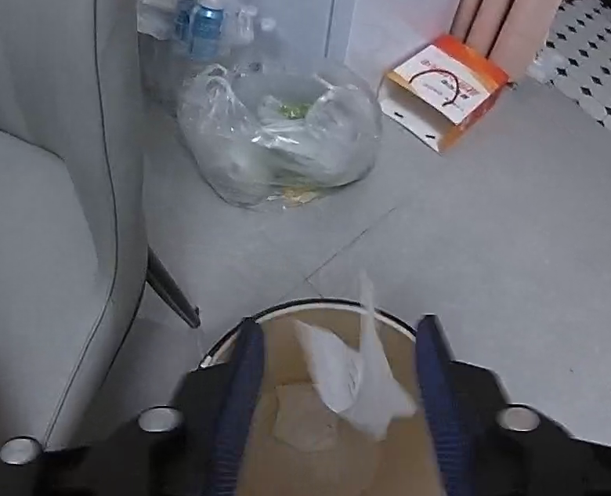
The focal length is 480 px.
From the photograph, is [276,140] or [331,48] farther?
[331,48]

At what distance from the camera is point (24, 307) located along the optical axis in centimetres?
38.4

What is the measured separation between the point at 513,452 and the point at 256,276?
826 mm

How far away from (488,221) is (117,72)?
88.3cm

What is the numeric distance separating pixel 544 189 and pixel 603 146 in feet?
0.987

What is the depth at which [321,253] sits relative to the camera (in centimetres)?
91.8

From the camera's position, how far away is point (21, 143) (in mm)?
469

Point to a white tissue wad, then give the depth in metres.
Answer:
(302, 415), 0.588 metres

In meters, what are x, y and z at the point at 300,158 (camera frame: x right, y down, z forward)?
(-0.009, -0.154, 0.826)

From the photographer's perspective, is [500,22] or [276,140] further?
[500,22]

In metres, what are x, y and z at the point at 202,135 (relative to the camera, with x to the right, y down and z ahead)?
(-0.184, -0.195, 0.823)

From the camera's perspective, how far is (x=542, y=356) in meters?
0.842

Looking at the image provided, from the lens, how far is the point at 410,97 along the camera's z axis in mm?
1023

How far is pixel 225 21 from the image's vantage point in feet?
2.640

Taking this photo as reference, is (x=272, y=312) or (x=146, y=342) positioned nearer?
(x=272, y=312)

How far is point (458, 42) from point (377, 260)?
624 mm

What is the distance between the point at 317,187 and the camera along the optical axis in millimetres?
911

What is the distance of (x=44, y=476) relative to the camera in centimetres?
6.9

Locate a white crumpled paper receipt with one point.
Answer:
(348,372)
